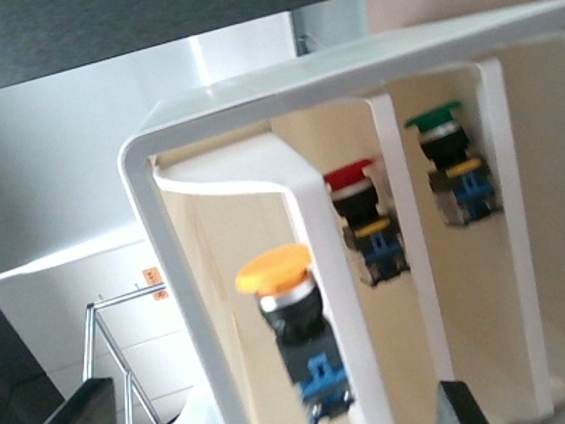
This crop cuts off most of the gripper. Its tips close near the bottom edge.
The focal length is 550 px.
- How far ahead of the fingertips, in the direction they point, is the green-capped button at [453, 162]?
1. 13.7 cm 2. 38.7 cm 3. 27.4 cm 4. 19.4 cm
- 4
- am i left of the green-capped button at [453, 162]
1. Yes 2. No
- 1
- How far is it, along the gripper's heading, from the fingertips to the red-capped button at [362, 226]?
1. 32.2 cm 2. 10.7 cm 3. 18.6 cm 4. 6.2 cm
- 3
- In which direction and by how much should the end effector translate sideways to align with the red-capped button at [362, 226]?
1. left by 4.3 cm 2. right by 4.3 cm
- 2
